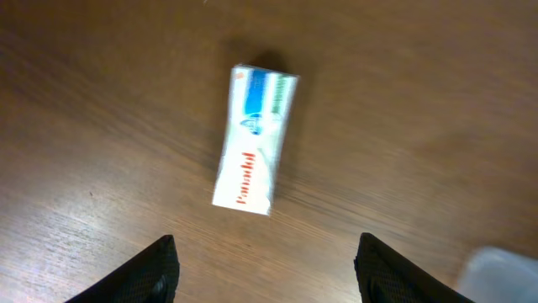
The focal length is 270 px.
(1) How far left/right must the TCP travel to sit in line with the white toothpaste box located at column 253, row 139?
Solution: Probably 1.3 cm to the left.
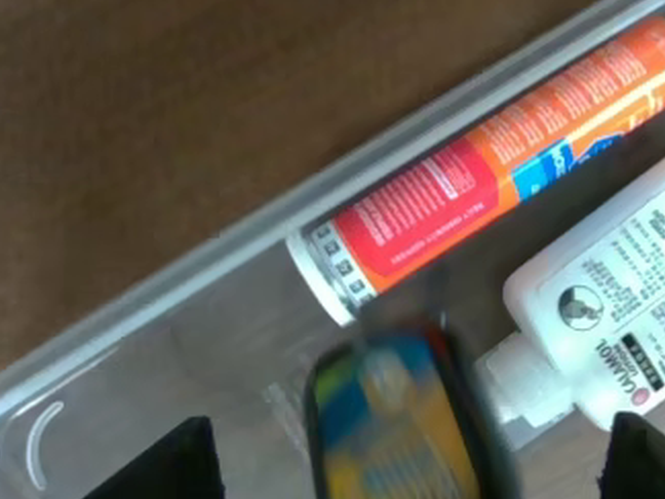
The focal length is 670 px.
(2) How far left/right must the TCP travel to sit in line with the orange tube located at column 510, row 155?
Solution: Probably 2.8 cm to the right.
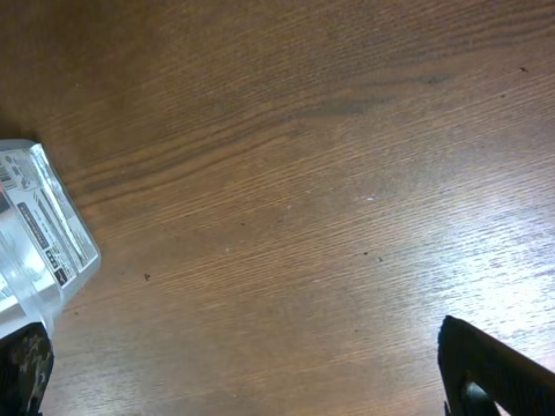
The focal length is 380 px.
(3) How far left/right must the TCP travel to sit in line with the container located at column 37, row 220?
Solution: Probably 12.0 cm to the left.
